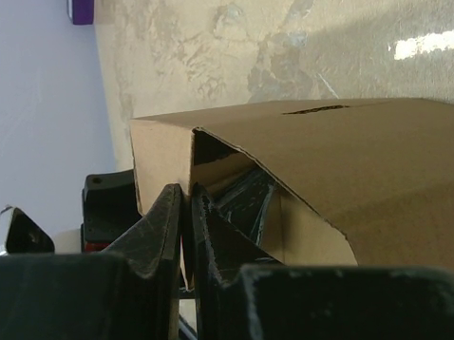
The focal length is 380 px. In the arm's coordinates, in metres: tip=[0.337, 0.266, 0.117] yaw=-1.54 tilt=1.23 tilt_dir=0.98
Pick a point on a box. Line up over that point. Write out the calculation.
Box: at (380, 178)
Spot straight below the gripper: (374, 160)
Gap right in the picture ≈ 0.066 m
Gap up in the picture ≈ 0.026 m (as if seen from straight overhead; perspective puts the point's pixel below the landing spot)
Picture right, in the arm's axes = (cos(yaw), sin(yaw)) = (cos(-1.54), sin(-1.54)) = (0.031, -1.000)
Picture up, in the arm's axes = (-sin(yaw), cos(yaw)) = (1.000, 0.031)
Move = gap right · picture right + gap up · picture up = 0.066 · (0.031, -1.000) + 0.026 · (1.000, 0.031) = (0.028, -0.065) m
New position = tip + move = (0.337, 0.266) + (0.028, -0.065) = (0.365, 0.201) m
Length of the move = √(0.028² + (-0.065)²) = 0.071 m
Lined up before the move (within 0.02 m)? 0.071 ≥ 0.02, so no
